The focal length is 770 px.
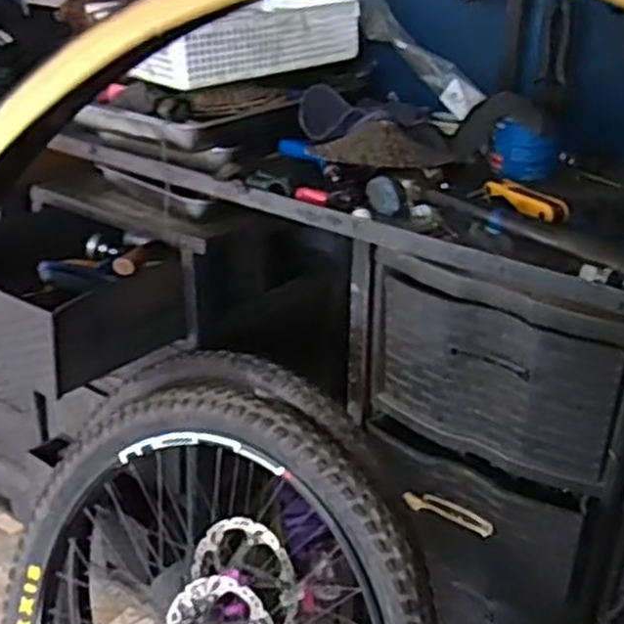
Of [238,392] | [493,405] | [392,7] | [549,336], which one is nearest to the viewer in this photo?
[549,336]

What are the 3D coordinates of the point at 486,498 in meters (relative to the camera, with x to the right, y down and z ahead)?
(0.209, 0.222, 0.911)

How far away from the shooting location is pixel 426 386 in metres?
0.955

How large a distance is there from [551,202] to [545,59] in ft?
0.962

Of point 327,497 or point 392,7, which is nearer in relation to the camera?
point 327,497

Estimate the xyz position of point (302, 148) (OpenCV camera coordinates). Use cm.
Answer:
(-1.1, -22.2, 104.8)

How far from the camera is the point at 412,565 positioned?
865 mm

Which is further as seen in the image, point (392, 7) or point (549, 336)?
point (392, 7)

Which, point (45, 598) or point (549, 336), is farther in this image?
point (45, 598)

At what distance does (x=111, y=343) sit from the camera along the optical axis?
1078 millimetres

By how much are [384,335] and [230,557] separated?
45.1 centimetres

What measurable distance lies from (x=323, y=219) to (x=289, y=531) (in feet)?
2.044

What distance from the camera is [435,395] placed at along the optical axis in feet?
3.116

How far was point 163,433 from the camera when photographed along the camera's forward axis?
1.064 metres

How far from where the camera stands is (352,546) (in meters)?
0.893

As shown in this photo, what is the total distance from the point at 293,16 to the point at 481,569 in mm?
801

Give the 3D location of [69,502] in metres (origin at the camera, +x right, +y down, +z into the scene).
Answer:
(-0.336, 0.267, 1.152)

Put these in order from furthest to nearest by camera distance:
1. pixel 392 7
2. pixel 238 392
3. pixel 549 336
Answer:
1. pixel 392 7
2. pixel 238 392
3. pixel 549 336

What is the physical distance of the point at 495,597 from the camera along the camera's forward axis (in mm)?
1025

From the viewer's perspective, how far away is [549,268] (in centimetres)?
82.6

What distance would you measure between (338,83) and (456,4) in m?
0.216

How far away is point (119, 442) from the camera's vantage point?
109.8 centimetres

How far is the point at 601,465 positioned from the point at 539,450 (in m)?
0.072
